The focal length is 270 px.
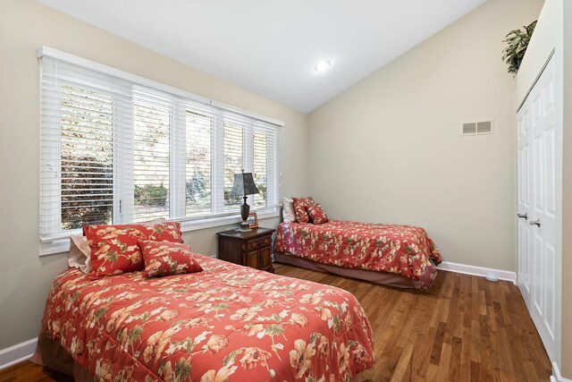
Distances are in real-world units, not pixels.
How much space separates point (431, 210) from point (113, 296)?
383 centimetres

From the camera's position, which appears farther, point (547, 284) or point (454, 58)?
point (454, 58)

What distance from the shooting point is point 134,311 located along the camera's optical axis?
4.33ft

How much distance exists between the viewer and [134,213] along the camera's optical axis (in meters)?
2.47

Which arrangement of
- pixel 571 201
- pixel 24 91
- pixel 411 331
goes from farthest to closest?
pixel 411 331, pixel 24 91, pixel 571 201

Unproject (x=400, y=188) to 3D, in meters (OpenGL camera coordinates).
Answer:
(1.72, 0.04, -4.08)

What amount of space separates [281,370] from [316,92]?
13.2 ft

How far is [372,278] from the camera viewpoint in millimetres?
3309

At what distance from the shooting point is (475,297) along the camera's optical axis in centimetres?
285

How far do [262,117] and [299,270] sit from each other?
2211 mm

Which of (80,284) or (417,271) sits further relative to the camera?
(417,271)

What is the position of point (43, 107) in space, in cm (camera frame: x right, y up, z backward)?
(-173, 59, -193)

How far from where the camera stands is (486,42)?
346 centimetres

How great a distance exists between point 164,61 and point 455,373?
348 centimetres

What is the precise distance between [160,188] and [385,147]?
3.24 meters

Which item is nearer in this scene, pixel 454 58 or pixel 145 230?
pixel 145 230

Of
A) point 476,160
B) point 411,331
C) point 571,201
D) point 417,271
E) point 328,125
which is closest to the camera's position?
point 571,201

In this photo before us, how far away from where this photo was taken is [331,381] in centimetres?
121

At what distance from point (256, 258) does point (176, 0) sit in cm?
260

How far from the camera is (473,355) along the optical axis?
74.7 inches

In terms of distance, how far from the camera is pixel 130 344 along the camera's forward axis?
3.85 feet

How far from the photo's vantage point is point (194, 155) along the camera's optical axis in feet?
9.91

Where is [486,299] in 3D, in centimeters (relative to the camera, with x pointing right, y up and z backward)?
(207, -111, -280)
